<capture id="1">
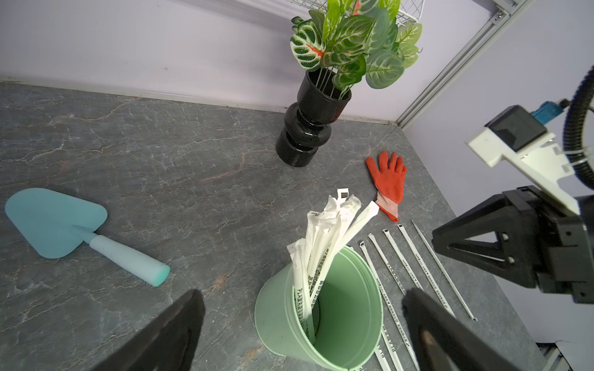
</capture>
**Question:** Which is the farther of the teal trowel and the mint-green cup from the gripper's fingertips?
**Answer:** The teal trowel.

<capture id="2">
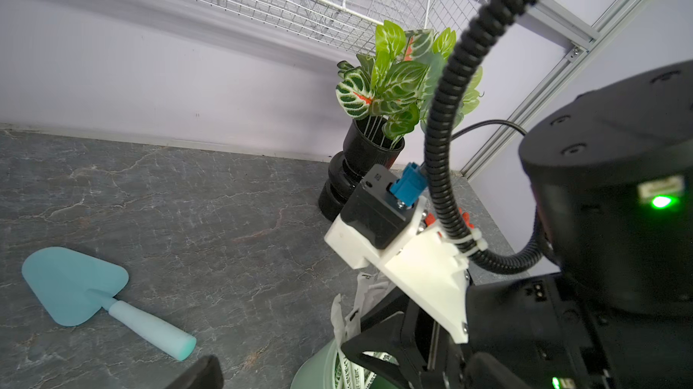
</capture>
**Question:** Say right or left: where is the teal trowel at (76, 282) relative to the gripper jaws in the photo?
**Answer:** Left.

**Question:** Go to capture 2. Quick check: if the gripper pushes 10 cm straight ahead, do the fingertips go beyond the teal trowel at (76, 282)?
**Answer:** No.

